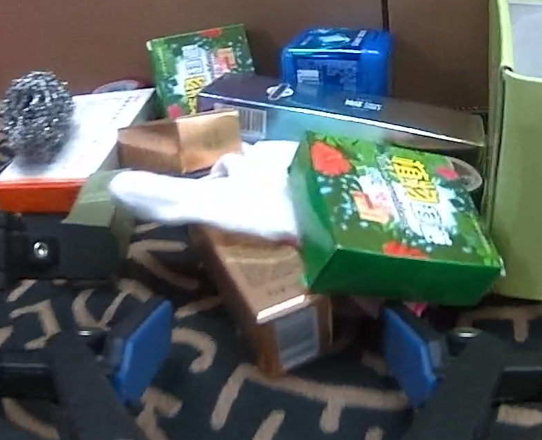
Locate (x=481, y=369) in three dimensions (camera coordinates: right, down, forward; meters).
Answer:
(0.036, 0.026, 0.081)

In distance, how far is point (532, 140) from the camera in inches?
5.35

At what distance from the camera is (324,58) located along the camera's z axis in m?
0.26

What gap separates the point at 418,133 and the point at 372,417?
137 millimetres

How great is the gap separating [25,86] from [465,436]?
26.8 cm

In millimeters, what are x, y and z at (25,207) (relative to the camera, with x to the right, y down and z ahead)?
(-135, -5, 258)

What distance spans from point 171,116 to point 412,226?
0.18 meters

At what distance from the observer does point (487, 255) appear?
0.15m

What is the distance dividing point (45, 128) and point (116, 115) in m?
0.06

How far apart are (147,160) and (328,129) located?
9.0 cm

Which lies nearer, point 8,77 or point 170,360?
point 170,360

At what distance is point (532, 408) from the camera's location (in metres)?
0.12

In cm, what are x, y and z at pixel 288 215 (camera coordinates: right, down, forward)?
(0.6, -0.1, 17.6)

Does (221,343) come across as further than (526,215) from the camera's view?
Yes

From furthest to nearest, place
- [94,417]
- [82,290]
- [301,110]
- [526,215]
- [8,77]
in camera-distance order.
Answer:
1. [8,77]
2. [301,110]
3. [82,290]
4. [526,215]
5. [94,417]

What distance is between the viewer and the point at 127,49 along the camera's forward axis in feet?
1.17

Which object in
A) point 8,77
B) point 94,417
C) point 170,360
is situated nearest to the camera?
point 94,417

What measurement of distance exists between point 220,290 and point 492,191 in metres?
0.10

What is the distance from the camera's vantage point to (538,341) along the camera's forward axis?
0.16m

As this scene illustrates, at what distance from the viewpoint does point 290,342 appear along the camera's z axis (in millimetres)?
156

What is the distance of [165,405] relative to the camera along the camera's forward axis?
0.16 m

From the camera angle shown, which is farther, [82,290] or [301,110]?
[301,110]

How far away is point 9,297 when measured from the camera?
0.678 ft
